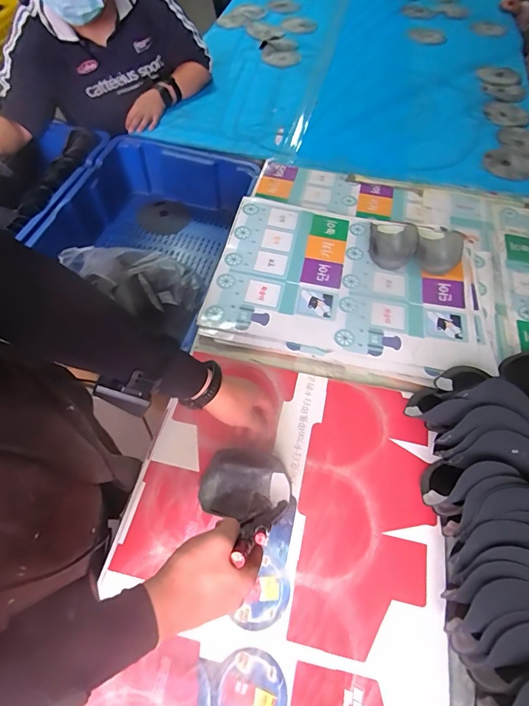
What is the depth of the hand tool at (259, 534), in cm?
42.0
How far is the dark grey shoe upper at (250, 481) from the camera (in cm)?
59.1
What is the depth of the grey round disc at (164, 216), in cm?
115.5
